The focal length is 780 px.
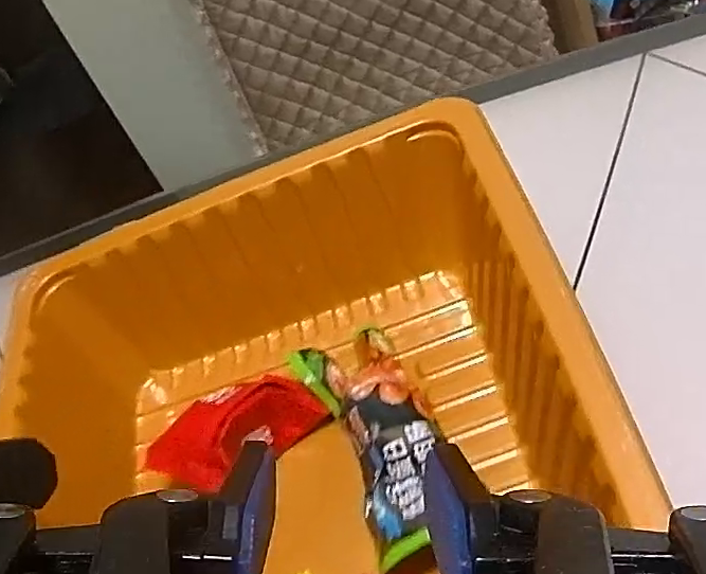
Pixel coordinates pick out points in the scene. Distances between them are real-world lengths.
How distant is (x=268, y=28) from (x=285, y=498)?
809 mm

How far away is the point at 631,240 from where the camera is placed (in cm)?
32.2

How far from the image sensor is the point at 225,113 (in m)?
1.377

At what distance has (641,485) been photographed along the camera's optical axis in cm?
18.0

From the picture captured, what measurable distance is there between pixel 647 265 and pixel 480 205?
84 mm

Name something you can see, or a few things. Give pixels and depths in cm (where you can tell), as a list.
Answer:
- orange plastic bin [562,281]: 23.3 cm
- red snack packet [223,434]

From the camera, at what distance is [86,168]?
2.257 meters

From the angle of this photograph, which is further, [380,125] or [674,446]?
[380,125]

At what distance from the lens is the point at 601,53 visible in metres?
0.419

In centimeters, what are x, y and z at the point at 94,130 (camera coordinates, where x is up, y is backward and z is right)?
(50.0, -242.0, -83.0)

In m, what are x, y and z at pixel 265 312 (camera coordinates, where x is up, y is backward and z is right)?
(-0.012, -0.353, -0.039)

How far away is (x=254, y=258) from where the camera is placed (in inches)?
13.36

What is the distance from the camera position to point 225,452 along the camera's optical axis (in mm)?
286

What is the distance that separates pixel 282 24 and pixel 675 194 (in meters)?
0.756

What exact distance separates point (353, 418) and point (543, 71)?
0.813 ft

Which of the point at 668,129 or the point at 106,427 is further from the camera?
the point at 668,129

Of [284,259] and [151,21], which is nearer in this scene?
[284,259]

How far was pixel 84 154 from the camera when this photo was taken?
233.2 centimetres
